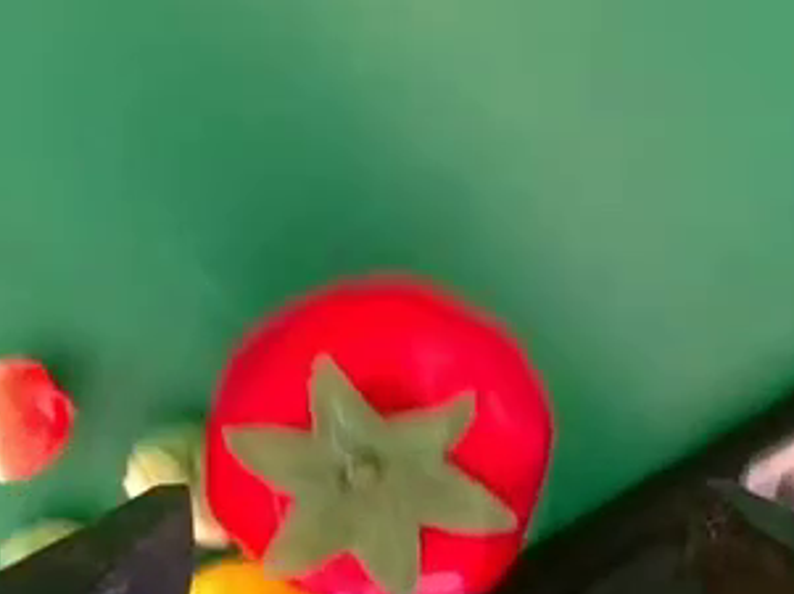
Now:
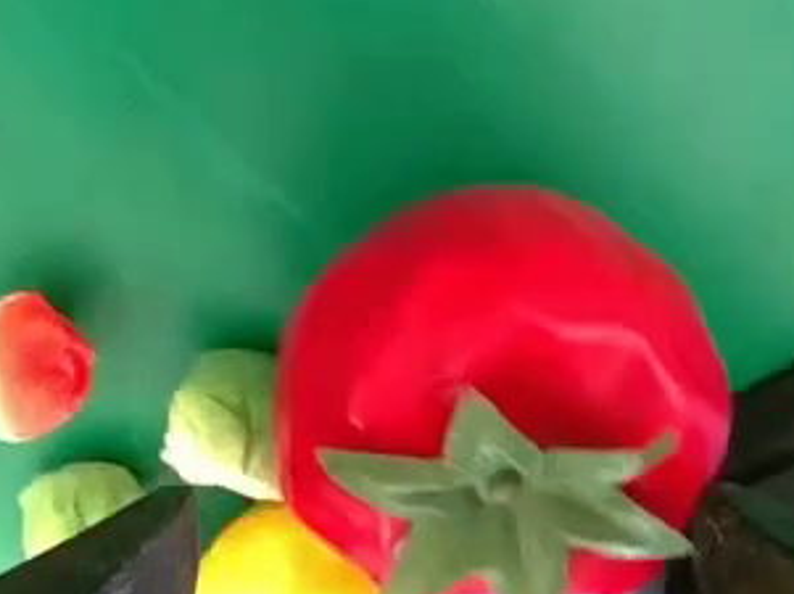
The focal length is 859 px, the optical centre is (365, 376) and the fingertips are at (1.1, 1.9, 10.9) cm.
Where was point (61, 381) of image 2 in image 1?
[46, 429]
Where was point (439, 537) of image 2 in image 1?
[314, 509]
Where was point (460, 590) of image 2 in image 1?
[336, 565]
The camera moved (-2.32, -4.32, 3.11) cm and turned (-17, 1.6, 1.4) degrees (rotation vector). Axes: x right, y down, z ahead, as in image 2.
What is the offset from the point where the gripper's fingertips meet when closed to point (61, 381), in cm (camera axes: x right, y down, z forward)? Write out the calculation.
Same point in image 1: (46, 429)
Lens distortion: small
With the camera's turn undone = (46, 429) rotated by (17, -1.6, -1.4) degrees = (8, 178)
Disparity in y = 178 - 381 = -203 px
Pixels from centre = 178 - 376 = -198 px
Depth = (focal length * move down - pixels from centre * move ahead) / disparity = (859 * (-4.32) - (-198) * 3.11) / (-203) = (-3710.88 - (-615.78)) / (-203) = -3095.1 / (-203) = 15.2 cm
Right of the camera = (x - centre x) * depth / focal length = (61 - 365) * 15.2 / 859 = -5.4 cm
Down from the camera = (y - centre y) * depth / focal length = (381 - 376) * 15.2 / 859 = 0.1 cm
Offset = (right, down, depth) - fingertips = (-5.4, 0.1, 15.2) - (1.1, 1.9, 10.9) = (-6.5, -1.8, 4.3) cm
Is that point where the fingertips would close? no
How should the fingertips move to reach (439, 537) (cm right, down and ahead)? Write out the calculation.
Same point in image 1: (314, 509)
Lens distortion: small
With the camera's turn undone = (314, 509) rotated by (17, -1.6, -1.4) degrees = (290, 254)
Disparity in y = 254 - 537 = -283 px
Pixels from centre = 254 - 376 = -122 px
Depth = (focal length * move down - pixels from centre * move ahead) / disparity = (859 * (-4.32) - (-122) * 3.11) / (-283) = (-3710.88 - (-379.42)) / (-283) = -3331.46 / (-283) = 11.8 cm
Right of the camera = (x - centre x) * depth / focal length = (439 - 365) * 11.8 / 859 = 1.0 cm
Down from the camera = (y - centre y) * depth / focal length = (537 - 376) * 11.8 / 859 = 2.2 cm
Offset = (right, down, depth) - fingertips = (1.0, 2.2, 11.8) - (1.1, 1.9, 10.9) = (-0.1, 0.3, 0.9) cm
Is that point where the fingertips would close? maybe
